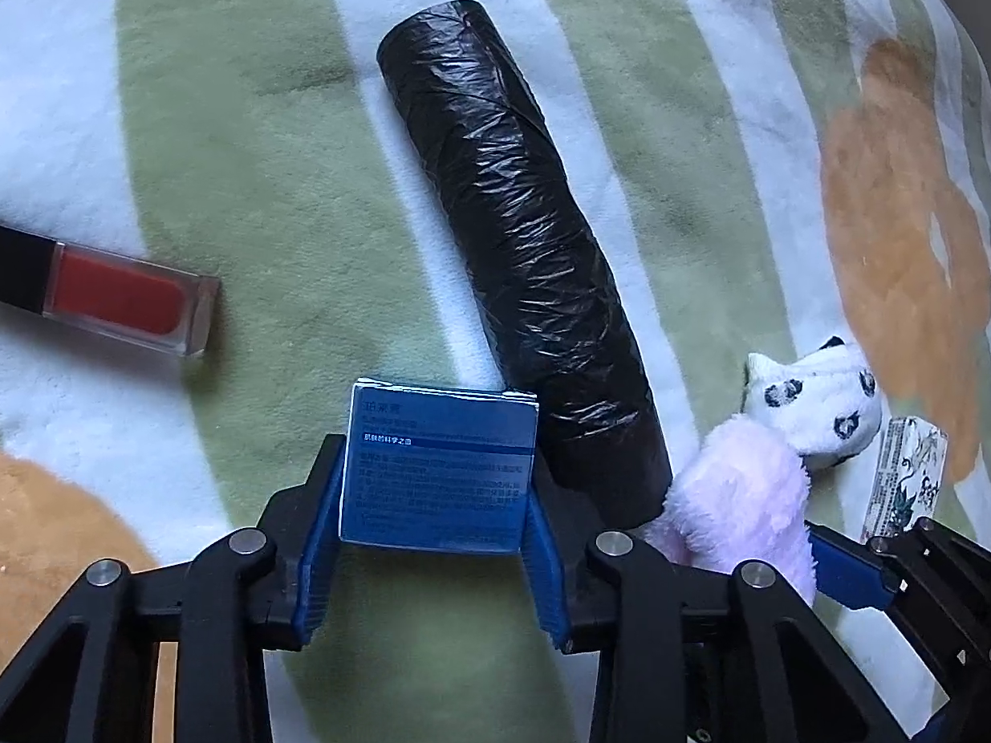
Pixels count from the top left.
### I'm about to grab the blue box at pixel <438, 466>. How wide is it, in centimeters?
Around 3.9 cm

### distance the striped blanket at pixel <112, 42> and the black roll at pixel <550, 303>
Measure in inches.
Around 6.0 in

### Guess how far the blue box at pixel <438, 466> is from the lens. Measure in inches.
Around 3.9 in

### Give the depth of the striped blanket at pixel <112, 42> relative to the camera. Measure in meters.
Around 0.109 m

